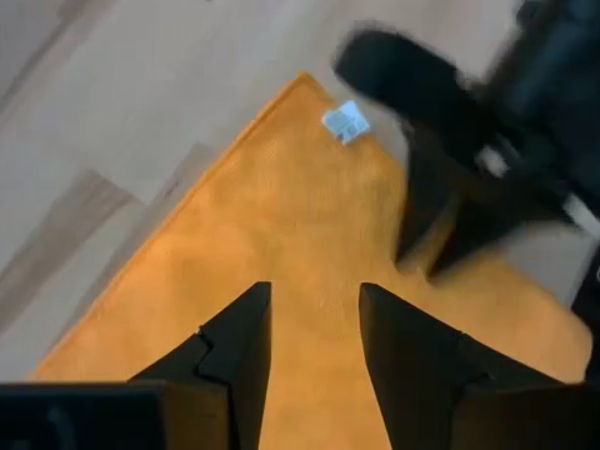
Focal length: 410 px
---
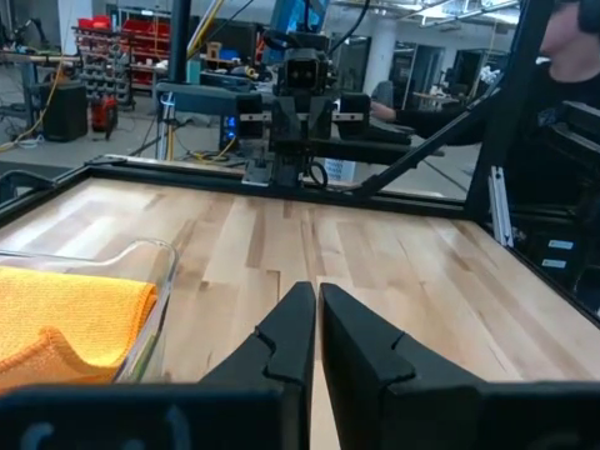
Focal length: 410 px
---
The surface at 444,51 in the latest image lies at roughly 3.334m from the camera.
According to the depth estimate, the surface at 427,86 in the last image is 3.443m from the camera.
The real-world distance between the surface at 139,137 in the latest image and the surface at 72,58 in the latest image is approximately 0.891m.
